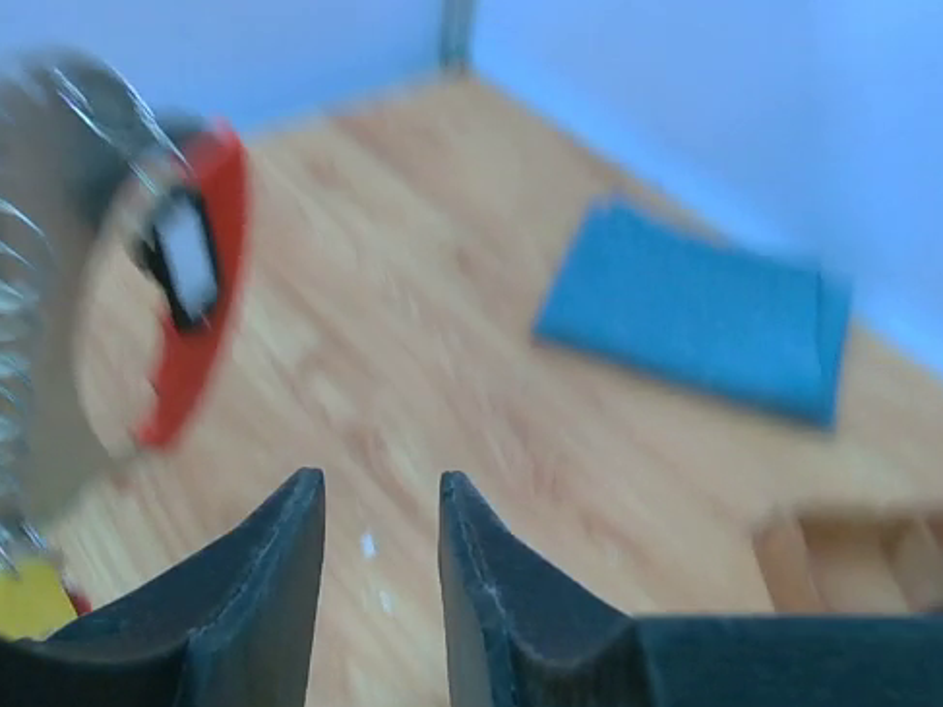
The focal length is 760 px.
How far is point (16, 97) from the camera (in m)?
0.154
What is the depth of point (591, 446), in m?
0.553
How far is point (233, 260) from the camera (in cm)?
21.9
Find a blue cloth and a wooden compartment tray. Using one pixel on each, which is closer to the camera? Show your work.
Blue cloth: at (738, 326), depth: about 61.5 cm
Wooden compartment tray: at (854, 560), depth: about 49.3 cm
Depths: 49.3 < 61.5
Answer: wooden compartment tray
